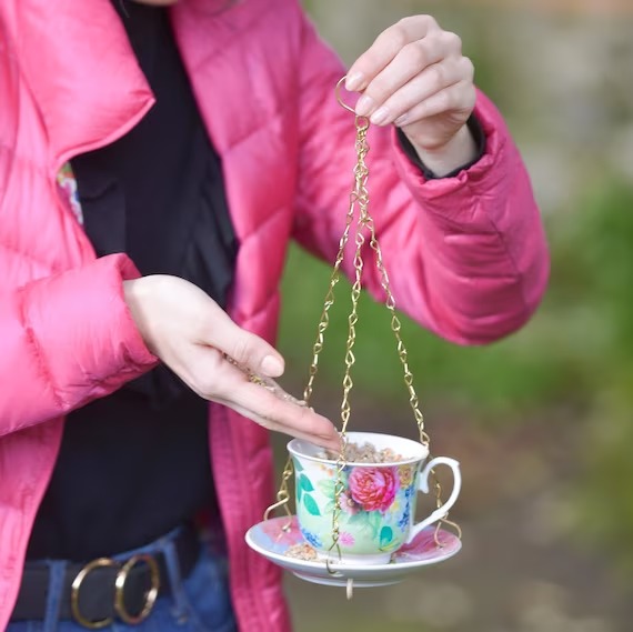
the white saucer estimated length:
0.14 m
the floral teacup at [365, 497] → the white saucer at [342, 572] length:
0.06 m
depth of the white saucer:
1.27 m
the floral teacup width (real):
0.09 m
